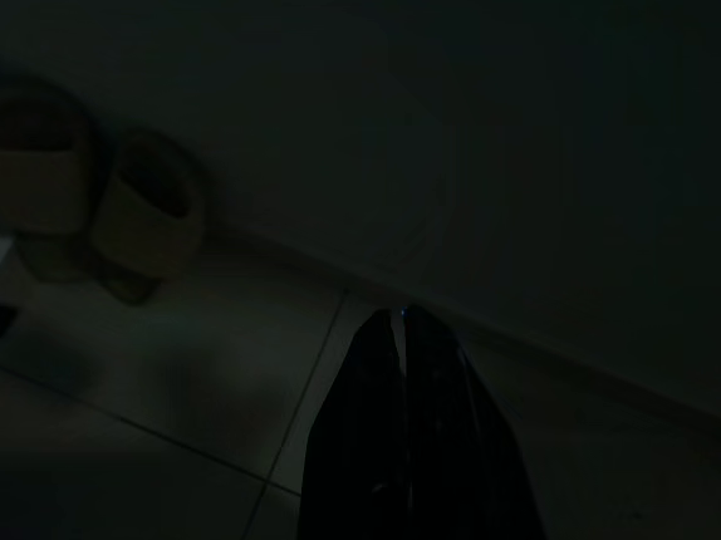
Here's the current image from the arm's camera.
Using depth, how far is the surface at (325,308) from the surface at (297,406)? (Unit: cm) Roughly is fine.
Answer: 14
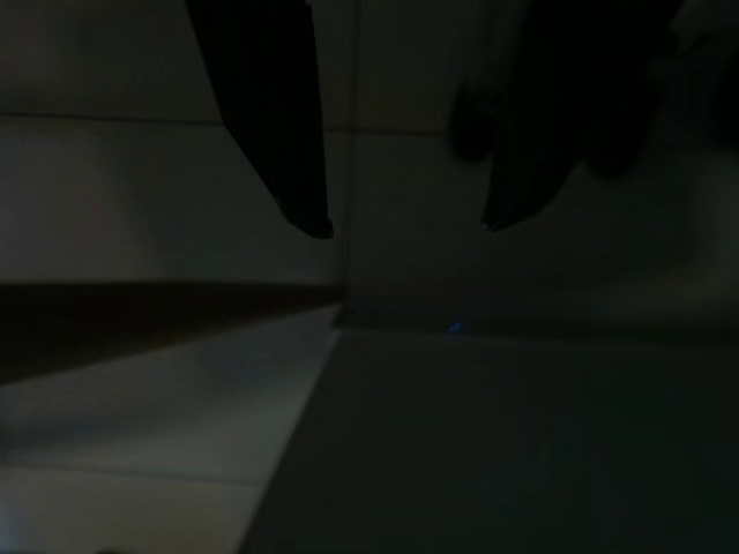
Using depth, how far is the surface at (352,291) from the surface at (357,129)? (Unit: cm) Roughly is fine.
Answer: 24
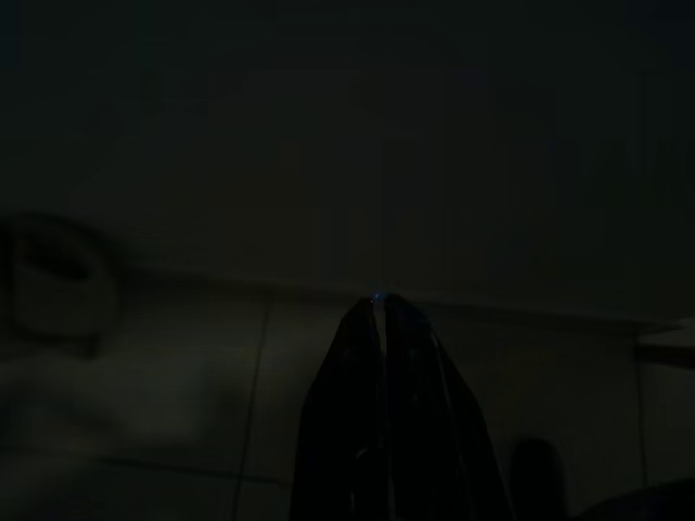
Using depth, how far is the surface at (236,467) from the surface at (240,385)? (Unit: cm) Roughly is fine.
Answer: 11
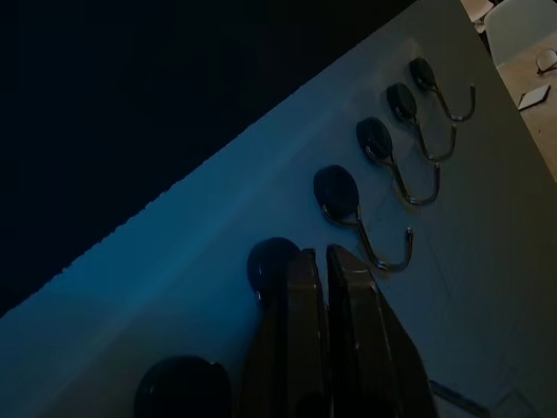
Using depth, how far is the surface at (48,278) from the surface at (328,101)? (Unit: cm) Roughly is fine.
Answer: 12
